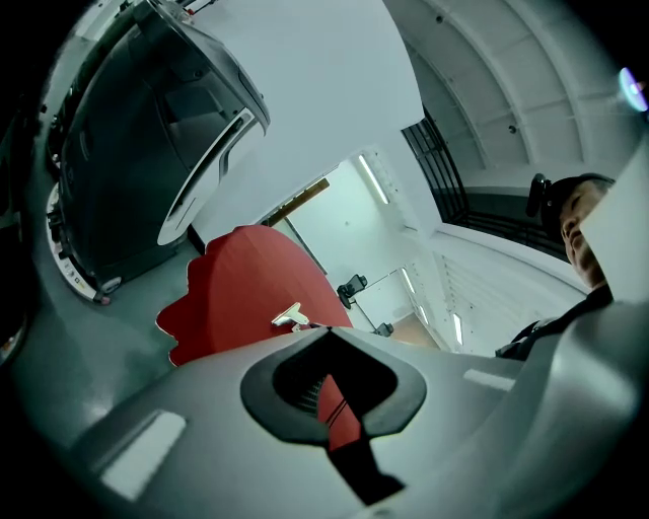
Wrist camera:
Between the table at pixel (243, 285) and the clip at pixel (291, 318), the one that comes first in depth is the table.
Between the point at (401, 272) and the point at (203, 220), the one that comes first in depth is the point at (203, 220).
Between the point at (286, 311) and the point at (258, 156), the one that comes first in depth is the point at (286, 311).
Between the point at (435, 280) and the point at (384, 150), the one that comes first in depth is the point at (384, 150).
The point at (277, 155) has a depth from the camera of 786 mm.
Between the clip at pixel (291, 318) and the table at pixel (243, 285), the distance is 169 mm.
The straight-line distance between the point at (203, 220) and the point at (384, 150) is 2686 mm.
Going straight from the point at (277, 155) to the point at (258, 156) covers 113 mm.
